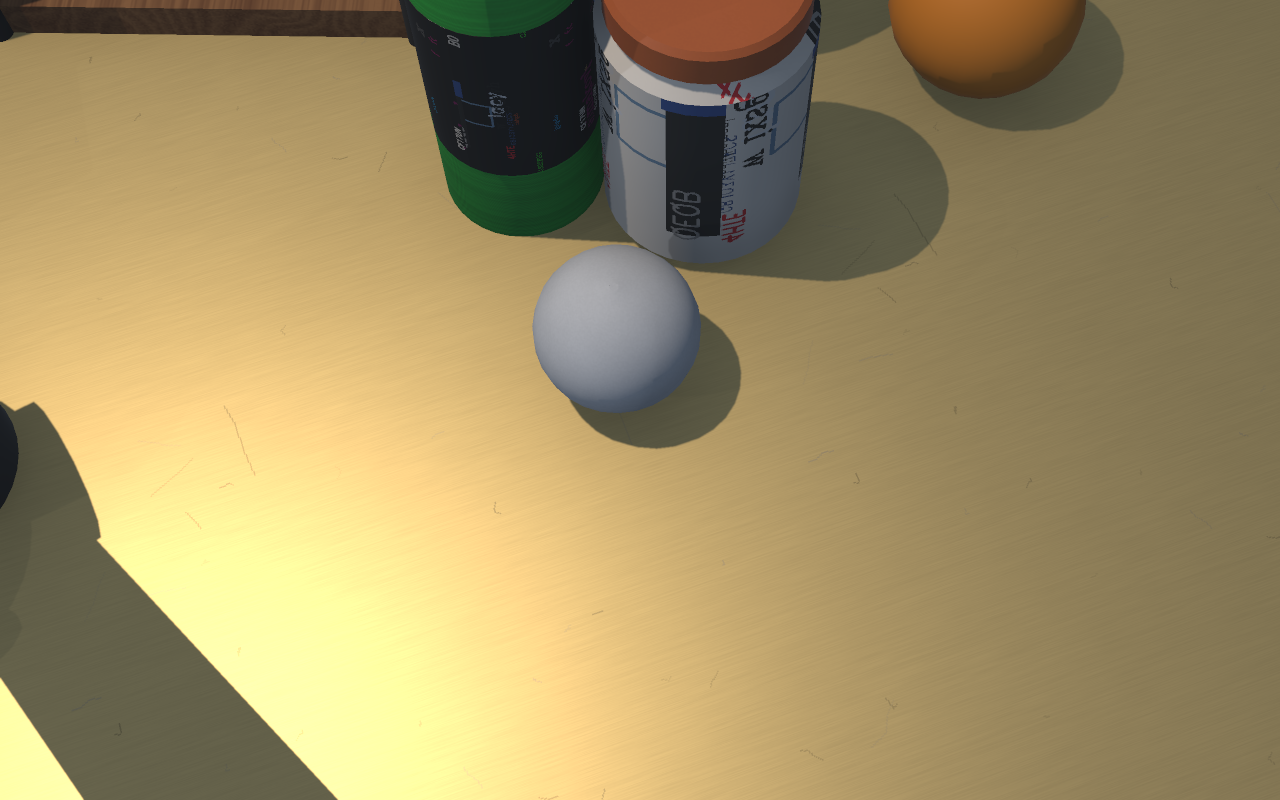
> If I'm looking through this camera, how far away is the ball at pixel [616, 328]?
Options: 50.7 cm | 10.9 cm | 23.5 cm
50.7 cm
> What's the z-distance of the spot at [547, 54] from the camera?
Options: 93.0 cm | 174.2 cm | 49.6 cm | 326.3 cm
49.6 cm
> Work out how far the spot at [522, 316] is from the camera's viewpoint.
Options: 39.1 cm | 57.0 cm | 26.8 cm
57.0 cm
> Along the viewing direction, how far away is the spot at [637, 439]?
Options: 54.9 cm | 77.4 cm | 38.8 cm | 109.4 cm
54.9 cm
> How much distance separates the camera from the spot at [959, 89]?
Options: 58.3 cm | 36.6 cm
58.3 cm
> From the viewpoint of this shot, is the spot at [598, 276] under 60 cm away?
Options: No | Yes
Yes
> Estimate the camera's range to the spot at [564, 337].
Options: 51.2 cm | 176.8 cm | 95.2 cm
51.2 cm
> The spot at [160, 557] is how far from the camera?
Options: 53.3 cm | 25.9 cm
53.3 cm
